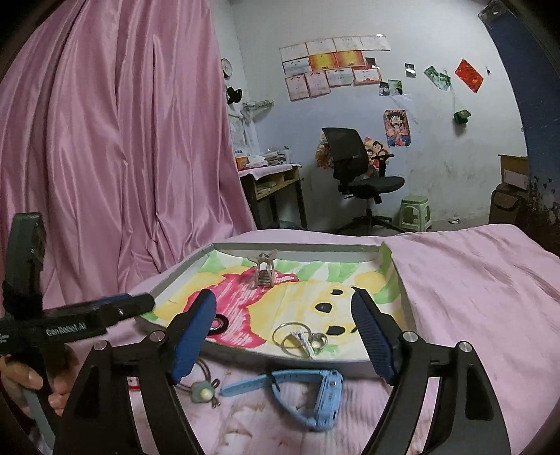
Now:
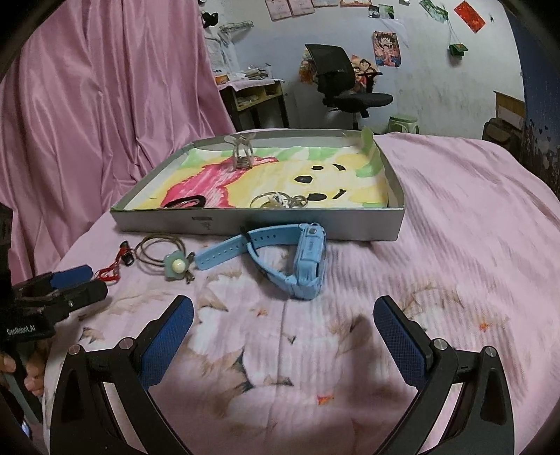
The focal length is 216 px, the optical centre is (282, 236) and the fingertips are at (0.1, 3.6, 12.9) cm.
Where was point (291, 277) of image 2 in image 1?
[311, 419]
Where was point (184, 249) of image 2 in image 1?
[209, 373]
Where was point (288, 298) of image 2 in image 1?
[307, 431]
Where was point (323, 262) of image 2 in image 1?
[339, 404]
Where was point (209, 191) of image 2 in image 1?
[230, 311]
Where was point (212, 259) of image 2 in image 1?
[237, 391]
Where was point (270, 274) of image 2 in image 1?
[292, 415]
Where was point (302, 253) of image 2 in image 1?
[323, 403]
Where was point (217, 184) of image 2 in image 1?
[238, 303]
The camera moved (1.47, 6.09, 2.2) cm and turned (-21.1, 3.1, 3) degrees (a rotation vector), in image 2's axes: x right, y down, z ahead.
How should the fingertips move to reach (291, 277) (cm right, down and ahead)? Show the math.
Match in image 1: (311, 419)
Lens distortion: too large to triangulate
Depth by eye ≈ 14.2 cm
Right of the camera = (x − centre x) × depth / focal length = (291 − 282) × 14.2 / 216 = 0.6 cm
Down from the camera = (y − centre y) × depth / focal length = (277 − 236) × 14.2 / 216 = 2.7 cm
From the fingertips = (right, down, depth) − fingertips = (0.6, 2.7, 14.2) − (0.1, 3.6, 12.9) = (0.5, -0.9, 1.3) cm
Between the fingers? maybe
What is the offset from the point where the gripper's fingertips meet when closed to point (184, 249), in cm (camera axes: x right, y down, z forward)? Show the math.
Match in image 1: (209, 373)
Lens distortion: too large to triangulate
Depth by eye ≈ 19.9 cm
Right of the camera ≈ -9.7 cm
Down from the camera ≈ 1.3 cm
From the fingertips = (right, down, depth) − fingertips = (-9.7, 1.3, 19.9) − (0.1, 3.6, 12.9) = (-9.8, -2.3, 7.0) cm
Between the fingers? no
